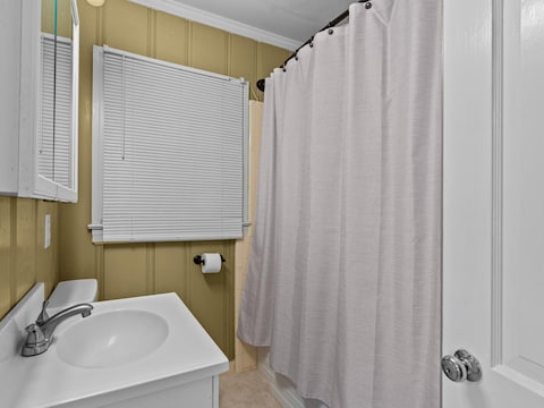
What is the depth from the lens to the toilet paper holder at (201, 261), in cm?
167.5
